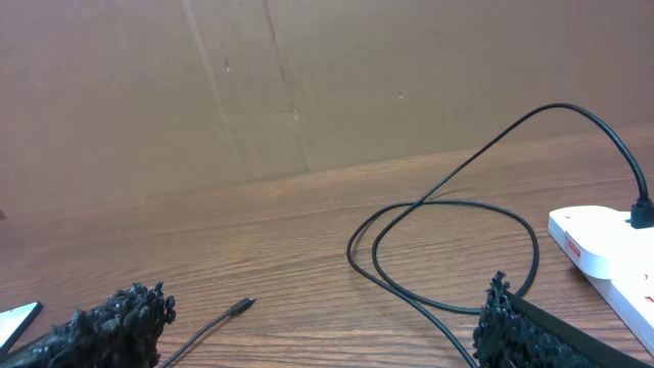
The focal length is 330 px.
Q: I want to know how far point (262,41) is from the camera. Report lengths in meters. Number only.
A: 0.573
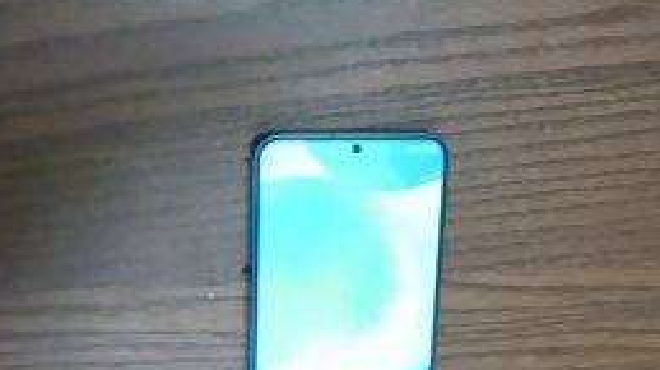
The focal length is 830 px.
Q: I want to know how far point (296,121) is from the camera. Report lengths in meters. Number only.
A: 0.322
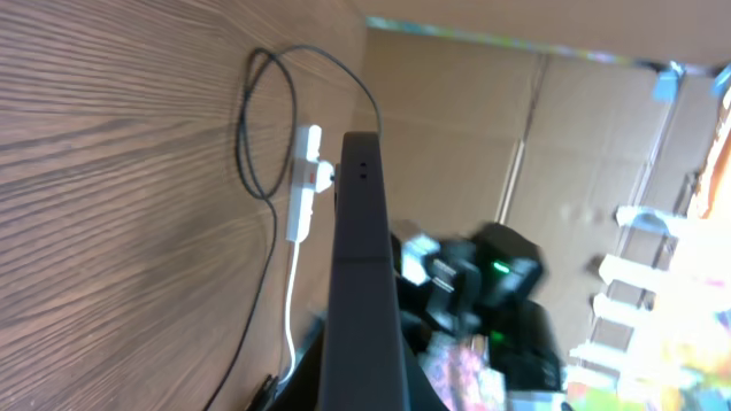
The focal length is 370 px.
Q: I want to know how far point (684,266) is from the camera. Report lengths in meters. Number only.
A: 0.941
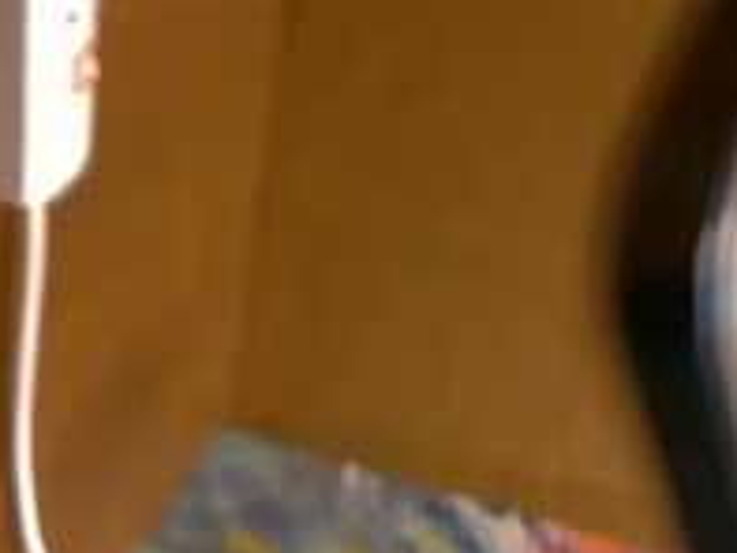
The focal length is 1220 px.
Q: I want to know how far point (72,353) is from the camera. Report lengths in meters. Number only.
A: 0.649
